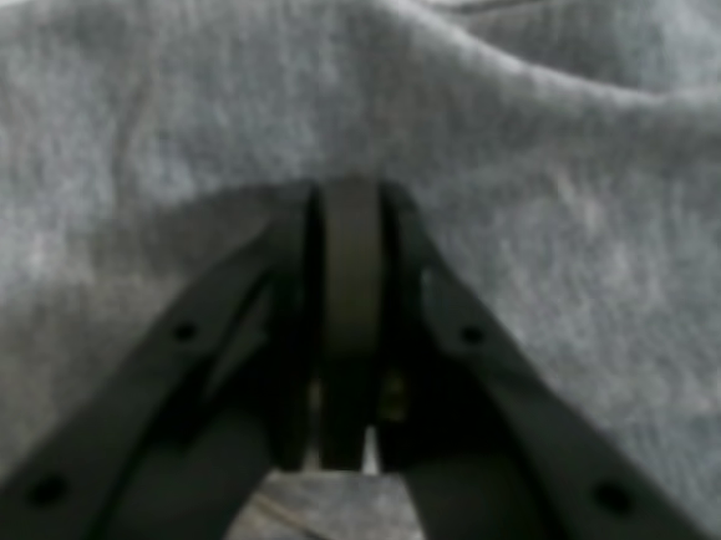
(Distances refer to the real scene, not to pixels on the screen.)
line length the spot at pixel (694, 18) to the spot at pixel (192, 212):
10.2 cm
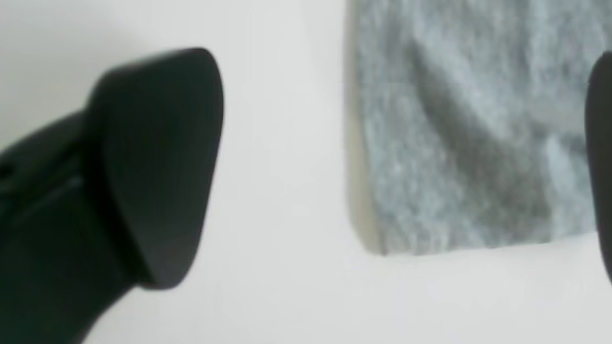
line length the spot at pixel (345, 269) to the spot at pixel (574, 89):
11.4 cm
